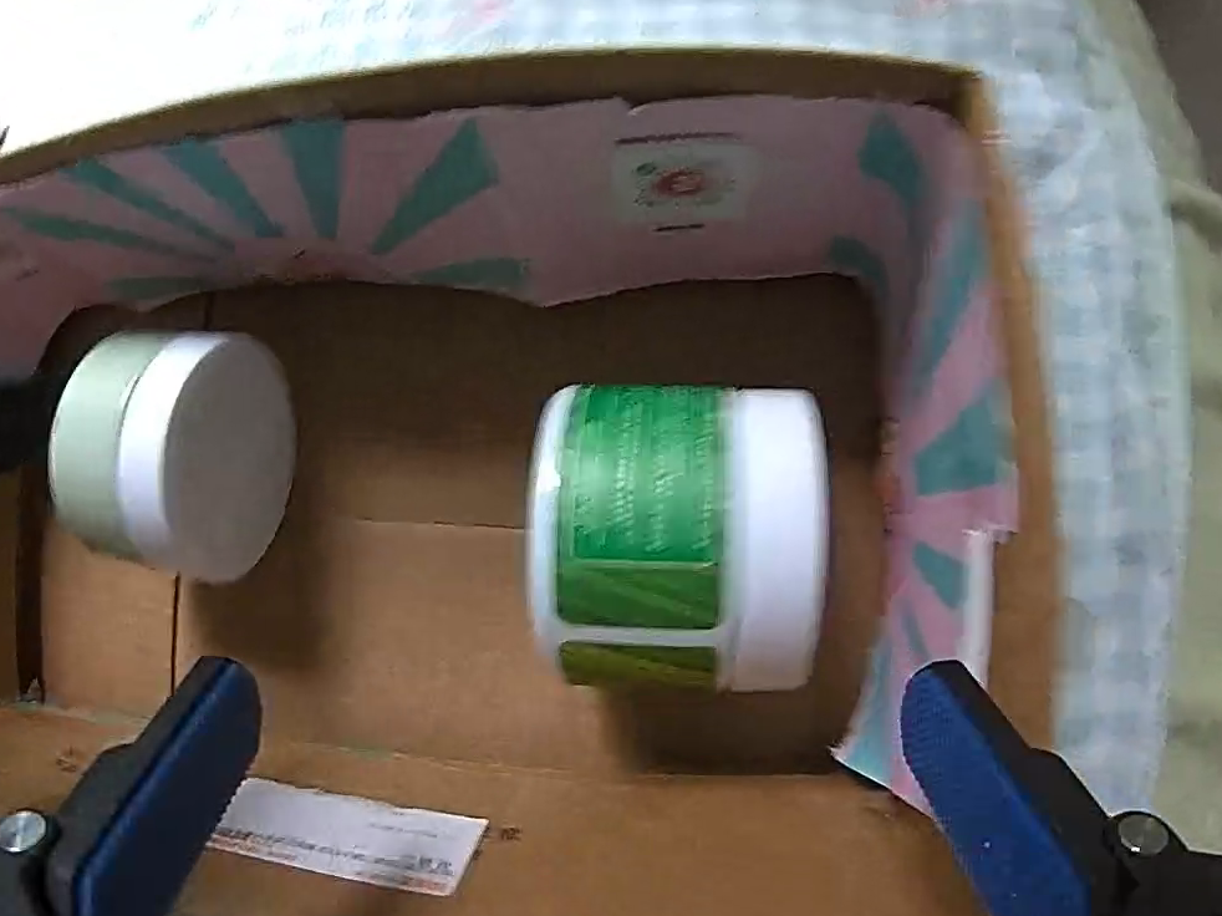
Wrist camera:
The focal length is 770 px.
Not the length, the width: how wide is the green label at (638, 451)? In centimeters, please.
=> 3.1 cm.
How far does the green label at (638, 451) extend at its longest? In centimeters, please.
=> 4.9 cm.
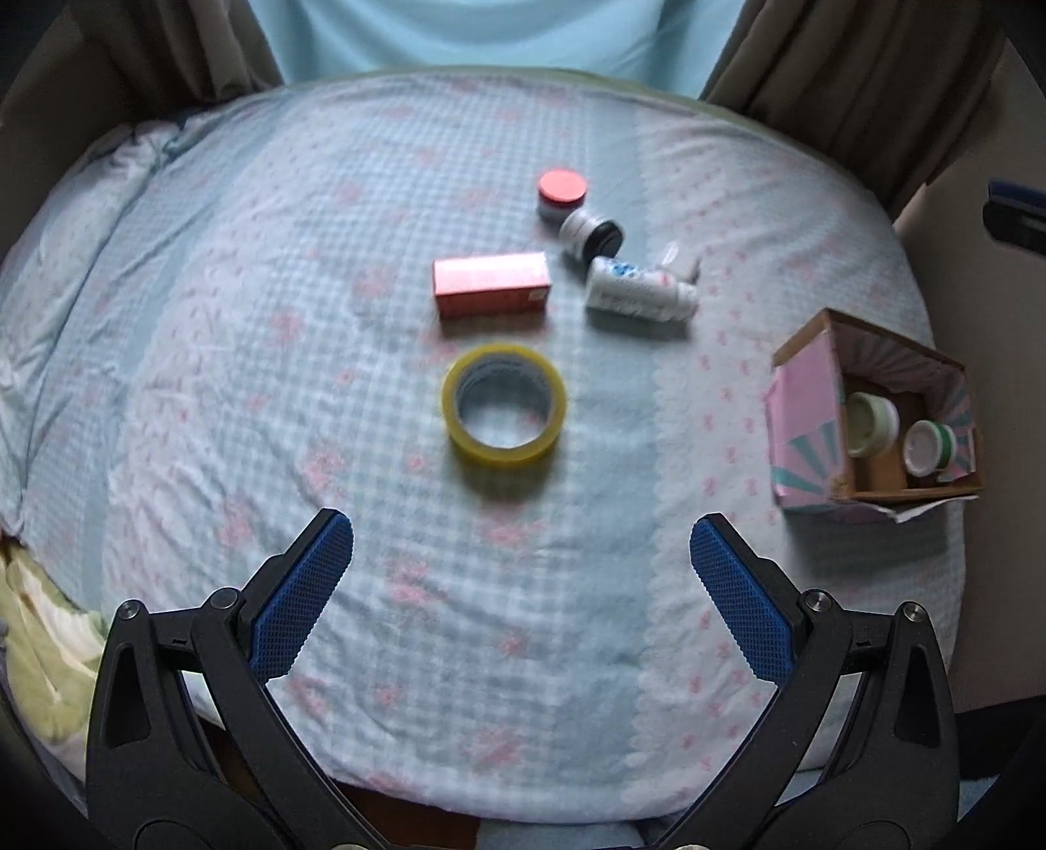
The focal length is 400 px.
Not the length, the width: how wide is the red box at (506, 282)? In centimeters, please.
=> 5.4 cm.
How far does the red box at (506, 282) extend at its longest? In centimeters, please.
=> 10.2 cm.
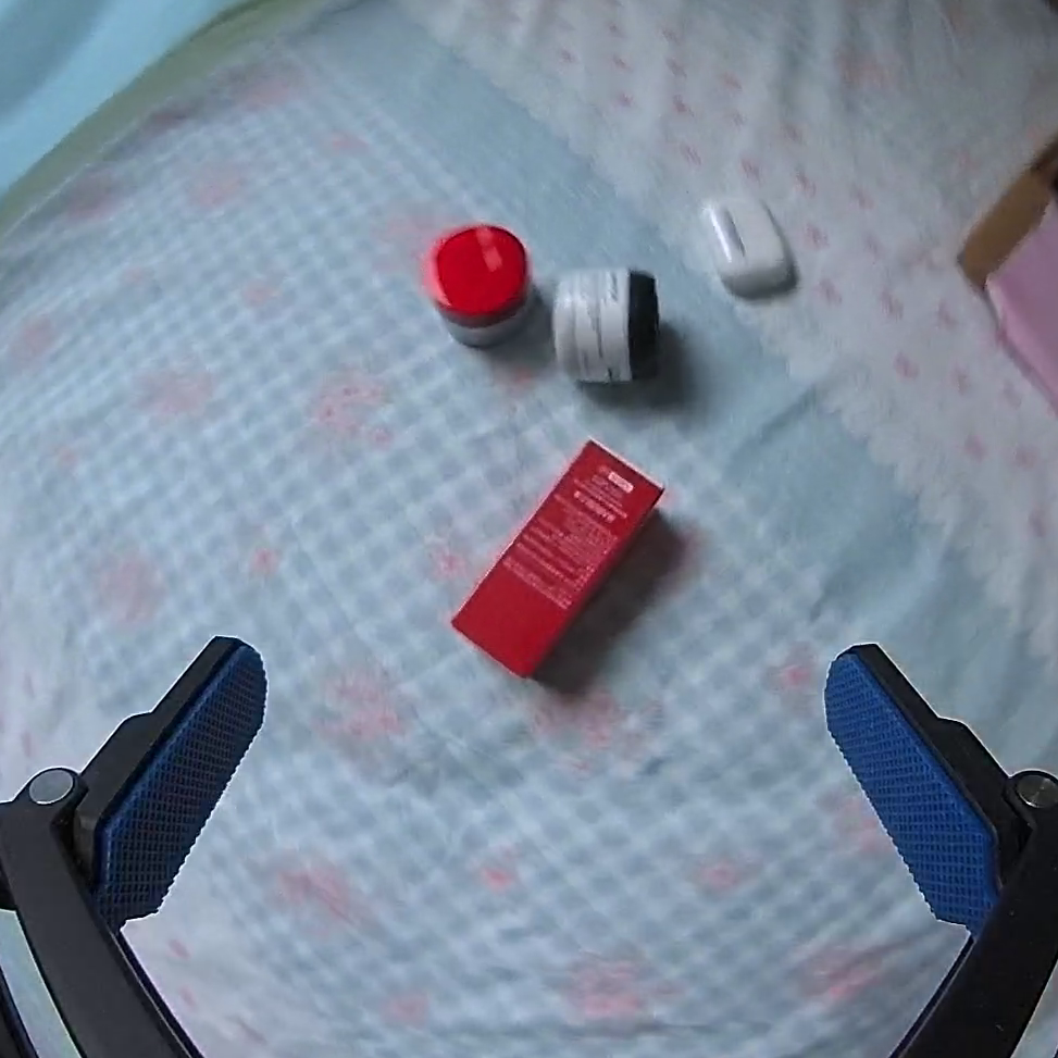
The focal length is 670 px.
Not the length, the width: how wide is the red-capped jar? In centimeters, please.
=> 5.2 cm.
